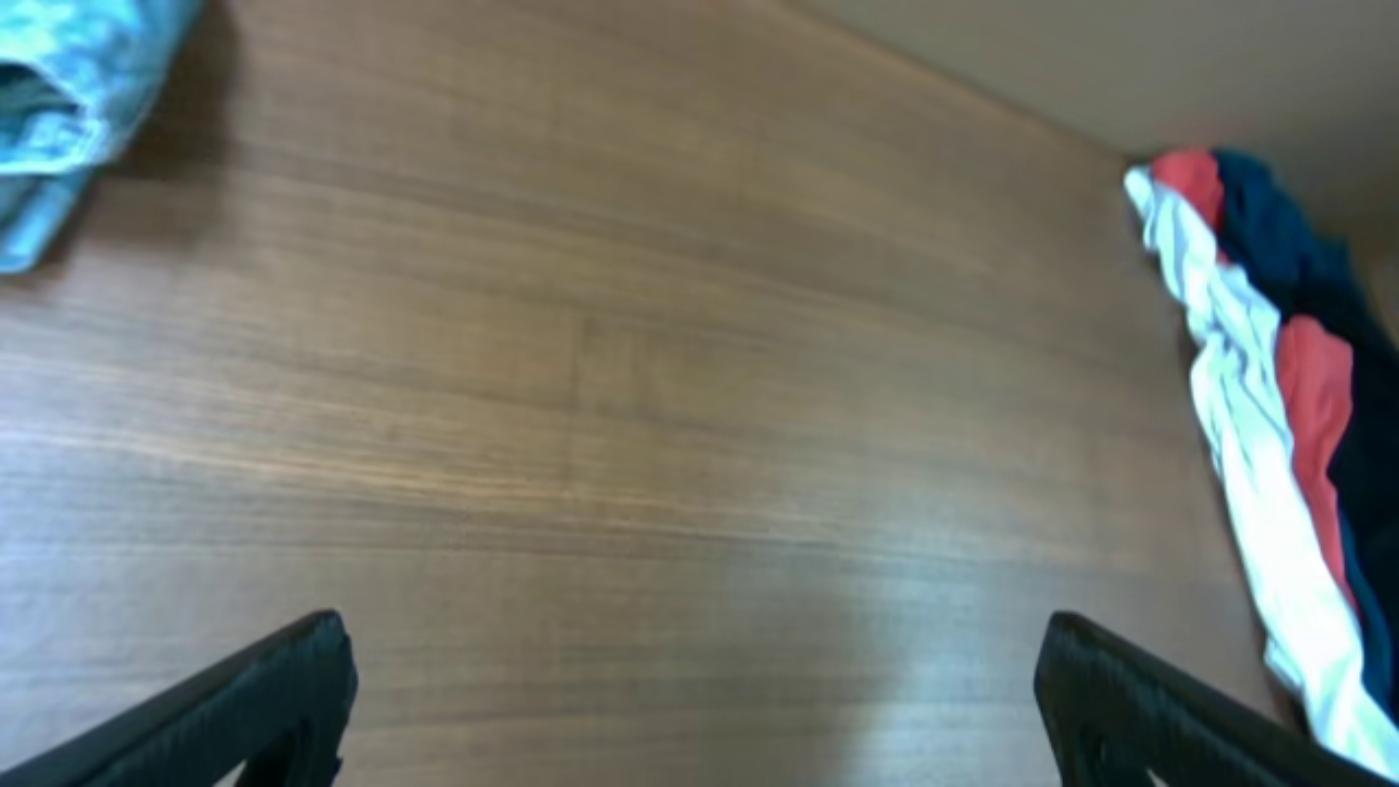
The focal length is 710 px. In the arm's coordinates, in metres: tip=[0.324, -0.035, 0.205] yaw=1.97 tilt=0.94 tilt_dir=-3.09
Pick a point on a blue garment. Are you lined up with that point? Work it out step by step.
Blue garment: pixel (84, 47)
Where the gripper would land, going straight down: (459, 677)
Gap right in the image ~ -0.153 m
Gap up in the image ~ 0.182 m
Image right, in the arm's axes = (cos(yaw), sin(yaw)) = (cos(1.97), sin(1.97)) = (-0.389, 0.921)
Image up, in the arm's axes = (-sin(yaw), cos(yaw)) = (-0.921, -0.389)
Move = gap right * image right + gap up * image up = -0.153 * (-0.389, 0.921) + 0.182 * (-0.921, -0.389) = (-0.108, -0.212) m
Goal = tip + move = (0.324, -0.035) + (-0.108, -0.212) = (0.216, -0.247) m
Distance to move = sqrt((-0.108)**2 + (-0.212)**2) = 0.238 m
Lined up (within 0.02 m)? 0.238 >= 0.02, so no
